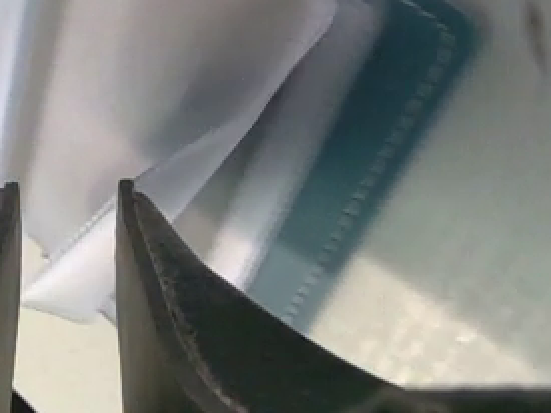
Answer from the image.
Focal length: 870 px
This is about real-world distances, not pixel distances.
I want to know how far the point at (287, 243) is from the point at (413, 205). No need to be exact.
Answer: 1 inch
Compute the depth of the point at (413, 205) in camera coordinates. No need to be exact.
Answer: 6 inches
How much distance separates the camera from the point at (193, 71)? No need to be exact.
Answer: 6 inches
